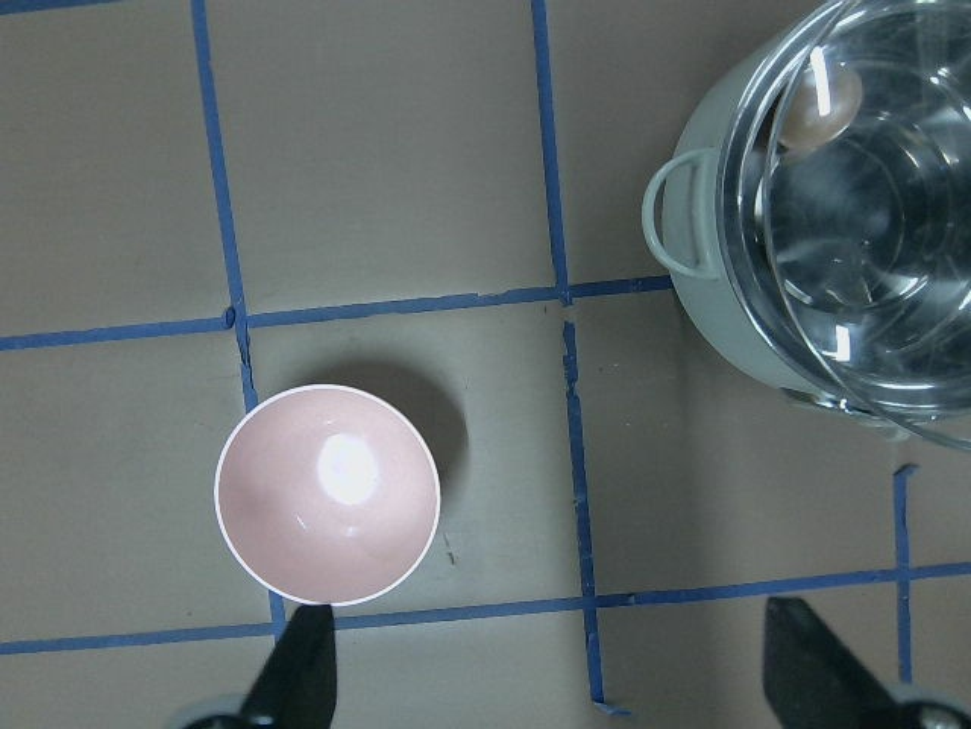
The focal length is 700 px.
In this image, how far are the gripper's fingertips from the pink bowl near <328, 497>?
39.3 cm
In this image, how far are the gripper's fingertips from the lid near <868, 160>?
43.0 cm
